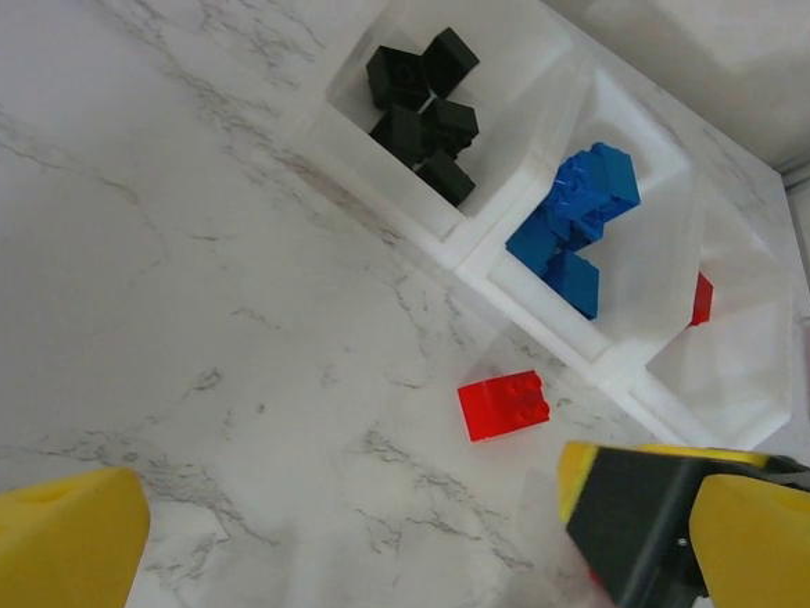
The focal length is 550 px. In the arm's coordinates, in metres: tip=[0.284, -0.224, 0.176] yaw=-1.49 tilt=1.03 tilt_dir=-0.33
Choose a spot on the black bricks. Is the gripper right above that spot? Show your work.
Black bricks: at (422, 97)
Where the gripper would land: (199, 525)
Offset right in the image: about 0.089 m
Offset up in the image: about 0.256 m
Image right, in the arm's axes = (cos(yaw), sin(yaw)) = (cos(-1.49), sin(-1.49)) = (0.081, -0.997)
Image up, in the arm's axes = (-sin(yaw), cos(yaw)) = (0.997, 0.081)
Move = offset right * image right + offset up * image up = 0.089 * (0.081, -0.997) + 0.256 * (0.997, 0.081) = (0.262, -0.068) m
Goal = tip + move = (0.284, -0.224) + (0.262, -0.068) = (0.546, -0.292) m
Distance to move = sqrt(0.262^2 + (-0.068)^2) = 0.271 m
Lined up (within 0.02 m)? 0.271 >= 0.02, so no
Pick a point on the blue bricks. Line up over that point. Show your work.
Blue bricks: at (574, 224)
Where the gripper would land: (199, 525)
Offset right in the image: about 0.208 m
Offset up in the image: about 0.200 m
Image right, in the arm's axes = (cos(yaw), sin(yaw)) = (cos(-1.49), sin(-1.49)) = (0.081, -0.997)
Image up, in the arm's axes = (-sin(yaw), cos(yaw)) = (0.997, 0.081)
Move = offset right * image right + offset up * image up = 0.208 * (0.081, -0.997) + 0.200 * (0.997, 0.081) = (0.216, -0.191) m
Goal = tip + move = (0.284, -0.224) + (0.216, -0.191) = (0.500, -0.415) m
Distance to move = sqrt(0.216^2 + (-0.191)^2) = 0.288 m
Already lined up (within 0.02 m)? 0.288 >= 0.02, so no
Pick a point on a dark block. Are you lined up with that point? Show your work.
Dark block: at (450, 127)
Where the gripper would land: (199, 525)
Offset right in the image: about 0.104 m
Offset up in the image: about 0.233 m
Image right, in the arm's axes = (cos(yaw), sin(yaw)) = (cos(-1.49), sin(-1.49)) = (0.081, -0.997)
Image up, in the arm's axes = (-sin(yaw), cos(yaw)) = (0.997, 0.081)
Move = offset right * image right + offset up * image up = 0.104 * (0.081, -0.997) + 0.233 * (0.997, 0.081) = (0.241, -0.085) m
Goal = tip + move = (0.284, -0.224) + (0.241, -0.085) = (0.525, -0.309) m
Distance to move = sqrt(0.241^2 + (-0.085)^2) = 0.256 m
Lined up (within 0.02 m)? 0.256 >= 0.02, so no
